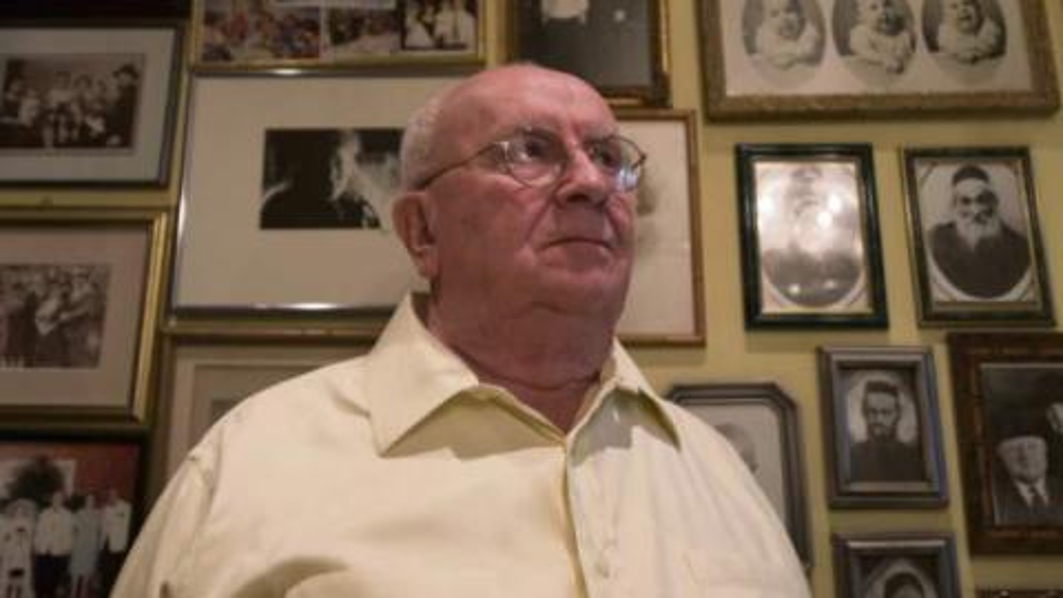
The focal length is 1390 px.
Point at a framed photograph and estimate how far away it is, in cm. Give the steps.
Location: (357, 138)
Endpoints: (184, 191), (698, 235)
Span in the image = √((698 − 184)² + (235 − 191)²) = 516 px
True span ≈ 61.3 cm
Distance = focal length × true span ÷ span in the image = 1390 × 61.3 ÷ 516 = 165.1 cm
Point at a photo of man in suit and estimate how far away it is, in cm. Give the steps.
Location: (884, 439)
Endpoints: (878, 379), (889, 481)
Span in the image = √((889 − 878)² + (481 − 379)²) = 103 px
True span ≈ 11.7 cm
Distance = focal length × true span ÷ span in the image = 1390 × 11.7 ÷ 103 = 157.9 cm
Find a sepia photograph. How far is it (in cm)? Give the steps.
Location: (809, 235)
Endpoints: (793, 147), (824, 324)
Span in the image = √((824 − 793)² + (324 − 147)²) = 180 px
True span ≈ 21.3 cm
Distance = focal length × true span ÷ span in the image = 1390 × 21.3 ÷ 180 = 164.5 cm
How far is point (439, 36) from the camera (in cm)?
169.8
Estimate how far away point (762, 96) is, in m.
1.67
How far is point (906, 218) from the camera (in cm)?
165.3
